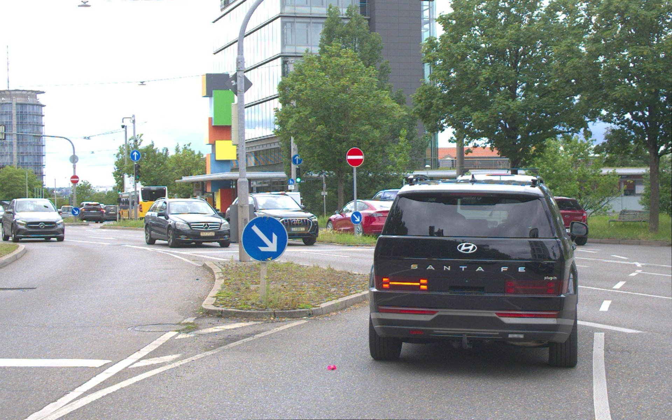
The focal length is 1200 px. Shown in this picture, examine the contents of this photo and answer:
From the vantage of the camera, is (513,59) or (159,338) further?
(513,59)

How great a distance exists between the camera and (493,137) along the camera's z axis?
47702 mm

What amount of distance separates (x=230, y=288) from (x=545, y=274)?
988 cm

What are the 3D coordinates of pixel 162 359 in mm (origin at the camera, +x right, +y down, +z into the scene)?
(-1698, 1513, 11867)

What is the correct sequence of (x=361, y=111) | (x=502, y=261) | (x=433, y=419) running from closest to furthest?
(x=433, y=419) → (x=502, y=261) → (x=361, y=111)

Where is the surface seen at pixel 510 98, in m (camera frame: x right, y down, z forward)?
(6.29, -3.80, 42.59)

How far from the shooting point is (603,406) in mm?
9442

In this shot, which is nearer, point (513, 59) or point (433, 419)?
point (433, 419)

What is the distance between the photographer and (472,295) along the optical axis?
9.80 m

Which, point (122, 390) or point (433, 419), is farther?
point (122, 390)

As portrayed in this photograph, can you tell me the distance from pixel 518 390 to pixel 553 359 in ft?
1.65

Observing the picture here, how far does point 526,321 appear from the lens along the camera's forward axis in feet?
32.0

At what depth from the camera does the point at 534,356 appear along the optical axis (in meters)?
9.76

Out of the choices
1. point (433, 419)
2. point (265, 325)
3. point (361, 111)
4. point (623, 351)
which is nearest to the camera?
point (433, 419)

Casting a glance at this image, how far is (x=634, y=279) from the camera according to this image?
2329 centimetres

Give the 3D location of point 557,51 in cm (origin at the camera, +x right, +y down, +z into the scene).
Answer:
(802, -550, 4297)

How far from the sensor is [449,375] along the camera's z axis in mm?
10787

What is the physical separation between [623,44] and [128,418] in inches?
1213

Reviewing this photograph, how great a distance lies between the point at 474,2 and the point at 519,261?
37.2 m

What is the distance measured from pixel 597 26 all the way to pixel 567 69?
2.33 m

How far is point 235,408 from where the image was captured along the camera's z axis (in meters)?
9.08

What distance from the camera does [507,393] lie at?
393 inches

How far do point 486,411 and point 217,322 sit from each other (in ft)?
20.9
